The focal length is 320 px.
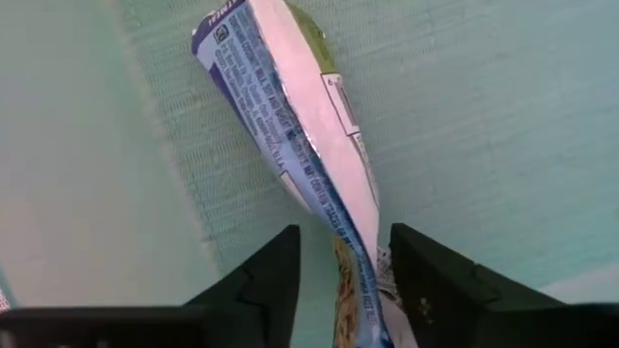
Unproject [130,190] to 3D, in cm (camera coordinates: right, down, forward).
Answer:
(-6.8, 0.6, 12.2)

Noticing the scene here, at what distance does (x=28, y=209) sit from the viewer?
0.123 metres

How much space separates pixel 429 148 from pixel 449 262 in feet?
0.182

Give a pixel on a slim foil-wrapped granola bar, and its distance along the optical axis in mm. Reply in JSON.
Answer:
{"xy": [290, 125], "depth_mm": 84}

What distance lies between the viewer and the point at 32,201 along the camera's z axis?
122mm

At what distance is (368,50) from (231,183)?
0.070 meters

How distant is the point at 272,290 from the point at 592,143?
0.433ft

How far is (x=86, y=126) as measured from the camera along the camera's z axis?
0.119 m

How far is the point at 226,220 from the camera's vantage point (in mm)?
124

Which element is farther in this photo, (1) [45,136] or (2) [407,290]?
(1) [45,136]

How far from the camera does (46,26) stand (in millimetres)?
114

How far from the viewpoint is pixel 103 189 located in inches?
4.80

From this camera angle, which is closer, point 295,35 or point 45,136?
point 295,35

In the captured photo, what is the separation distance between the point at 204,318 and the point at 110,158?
10.8cm

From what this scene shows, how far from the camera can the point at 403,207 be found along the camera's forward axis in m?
0.123

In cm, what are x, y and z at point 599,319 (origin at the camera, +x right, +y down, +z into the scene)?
(3.3, 1.7, 3.6)

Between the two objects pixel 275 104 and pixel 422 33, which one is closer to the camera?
pixel 275 104

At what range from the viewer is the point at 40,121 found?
0.118 metres
